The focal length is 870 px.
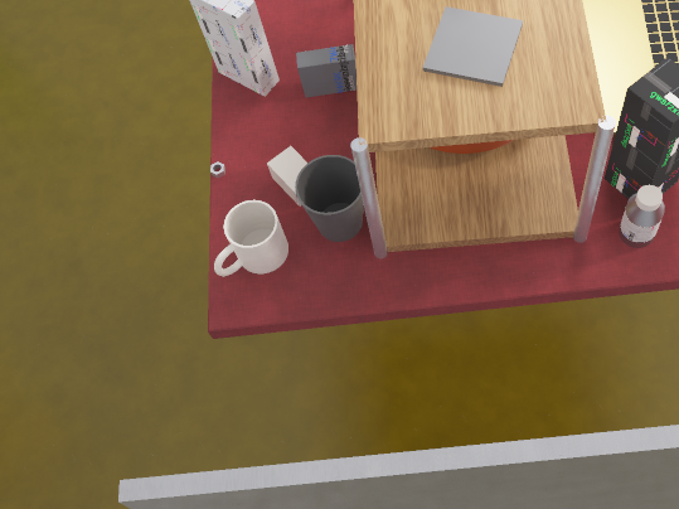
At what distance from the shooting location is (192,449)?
1911mm

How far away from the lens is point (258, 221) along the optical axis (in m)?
1.181

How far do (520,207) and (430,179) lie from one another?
13.0 centimetres

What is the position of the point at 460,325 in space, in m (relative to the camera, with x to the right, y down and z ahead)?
(0.274, 0.161, 1.955)

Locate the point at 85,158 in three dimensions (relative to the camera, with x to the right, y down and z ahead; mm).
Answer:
(-670, -254, 2311)

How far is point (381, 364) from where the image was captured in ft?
6.362

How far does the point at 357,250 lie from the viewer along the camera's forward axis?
117.0 cm

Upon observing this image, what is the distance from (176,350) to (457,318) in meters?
0.652

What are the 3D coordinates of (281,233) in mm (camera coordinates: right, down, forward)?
(-76, -27, 1141)

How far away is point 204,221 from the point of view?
217.3 centimetres

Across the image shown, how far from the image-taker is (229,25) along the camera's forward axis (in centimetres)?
119.0

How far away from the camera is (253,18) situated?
1.186 m

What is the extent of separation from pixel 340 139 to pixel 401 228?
18.4 cm

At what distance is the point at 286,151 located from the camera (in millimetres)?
1211

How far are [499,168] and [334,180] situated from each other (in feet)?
0.745

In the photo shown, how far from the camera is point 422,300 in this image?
112.4 centimetres

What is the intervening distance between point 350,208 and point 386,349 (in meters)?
0.910
